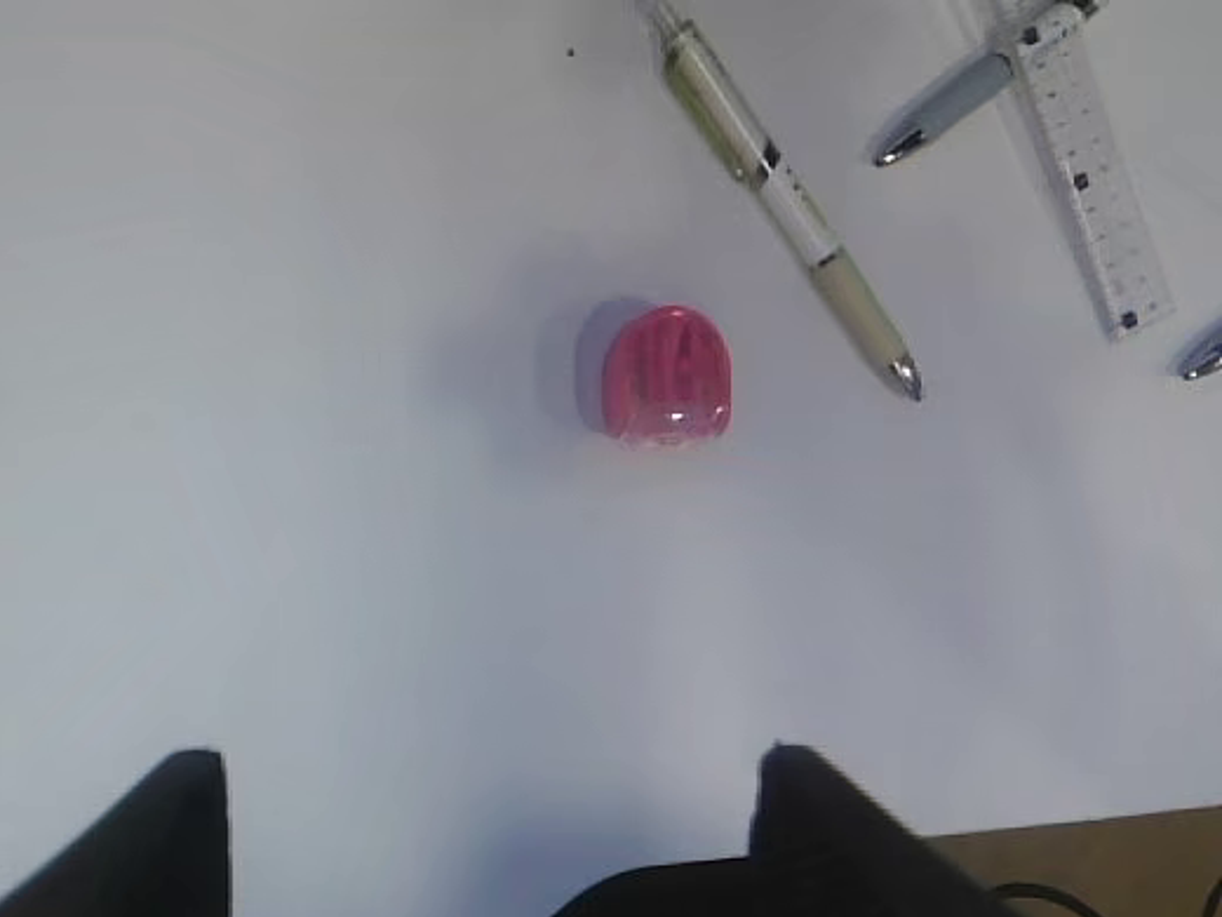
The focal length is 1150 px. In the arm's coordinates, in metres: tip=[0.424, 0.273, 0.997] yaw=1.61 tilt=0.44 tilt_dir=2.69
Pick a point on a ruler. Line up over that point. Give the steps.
Ruler: at (1084, 163)
Spot straight below the gripper: (318, 650)
Error right in the image ~ 0.252 m
Error up in the image ~ 0.159 m
Image right, in the arm's axes = (cos(yaw), sin(yaw)) = (cos(1.61), sin(1.61)) = (-0.039, 0.999)
Image up, in the arm's axes = (-sin(yaw), cos(yaw)) = (-0.999, -0.039)
Move = error right * image right + error up * image up = 0.252 * (-0.039, 0.999) + 0.159 * (-0.999, -0.039) = (-0.169, 0.246) m
Goal = tip + move = (0.424, 0.273) + (-0.169, 0.246) = (0.255, 0.519) m
Length of the move = sqrt((-0.169)**2 + 0.246**2) = 0.298 m
Lined up before the move (within 0.02 m)? 0.298 >= 0.02, so no
